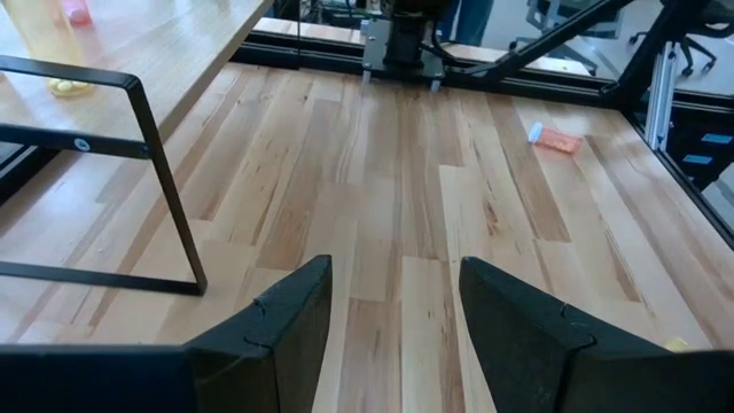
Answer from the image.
**If the yellow bottle near (39,18) were put where the pink bottle near (80,21) is and the pink bottle near (80,21) where the yellow bottle near (39,18) is, would the pink bottle near (80,21) be moving toward the camera?**
yes

**Swinging the camera left or right would put the pink bottle near (80,21) closer to the centre of view. Which is it?**
left

**If the camera may only move in a straight line, which of the pink bottle near (80,21) or the yellow bottle near (39,18) is the longer trip to bump?**
the pink bottle

**If this photo were printed on thin paper and viewed from the back against a light, which side would the yellow bottle near (39,18) be on, right or left?**
right

